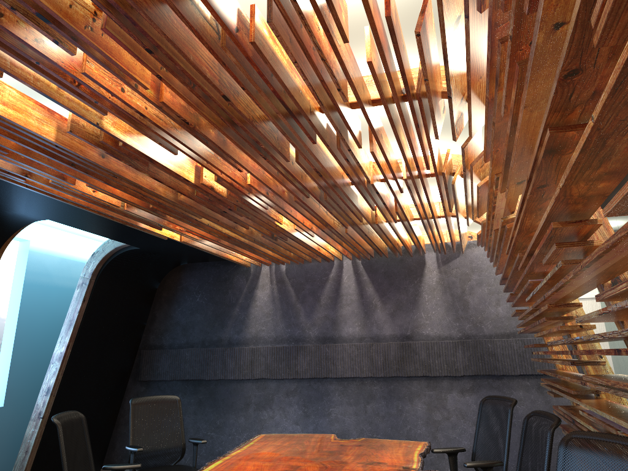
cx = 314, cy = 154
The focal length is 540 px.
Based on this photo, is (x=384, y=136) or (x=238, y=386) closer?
(x=384, y=136)

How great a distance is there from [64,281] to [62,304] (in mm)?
356

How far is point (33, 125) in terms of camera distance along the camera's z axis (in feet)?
10.9

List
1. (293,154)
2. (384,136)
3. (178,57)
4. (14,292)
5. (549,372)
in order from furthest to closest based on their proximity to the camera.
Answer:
(14,292), (549,372), (293,154), (384,136), (178,57)

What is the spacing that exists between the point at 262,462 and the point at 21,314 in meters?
5.11

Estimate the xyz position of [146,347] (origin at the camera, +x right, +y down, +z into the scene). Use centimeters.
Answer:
(-266, 307, 856)

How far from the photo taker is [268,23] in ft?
7.56

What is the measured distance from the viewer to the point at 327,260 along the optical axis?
8037 millimetres

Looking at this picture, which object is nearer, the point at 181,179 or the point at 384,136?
the point at 384,136

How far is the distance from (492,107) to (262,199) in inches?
102

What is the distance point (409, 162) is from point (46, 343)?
668cm

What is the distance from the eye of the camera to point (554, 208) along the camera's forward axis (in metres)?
2.32

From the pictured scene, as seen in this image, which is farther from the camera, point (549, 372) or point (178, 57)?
point (549, 372)

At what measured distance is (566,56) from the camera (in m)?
1.52

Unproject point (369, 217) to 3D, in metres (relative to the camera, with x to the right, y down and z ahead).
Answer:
(0.60, 0.68, 5.83)

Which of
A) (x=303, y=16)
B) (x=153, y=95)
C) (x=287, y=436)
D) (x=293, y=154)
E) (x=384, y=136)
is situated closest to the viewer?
(x=303, y=16)

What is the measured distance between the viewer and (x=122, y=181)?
439cm

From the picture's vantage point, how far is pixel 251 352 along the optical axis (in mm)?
8056

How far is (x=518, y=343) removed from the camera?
7119 millimetres

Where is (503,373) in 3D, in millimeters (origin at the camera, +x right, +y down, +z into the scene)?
(2489, 2863, 7052)

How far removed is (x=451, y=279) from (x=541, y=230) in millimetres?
5145

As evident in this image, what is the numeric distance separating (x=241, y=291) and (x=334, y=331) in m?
1.61

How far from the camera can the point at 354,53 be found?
149 inches
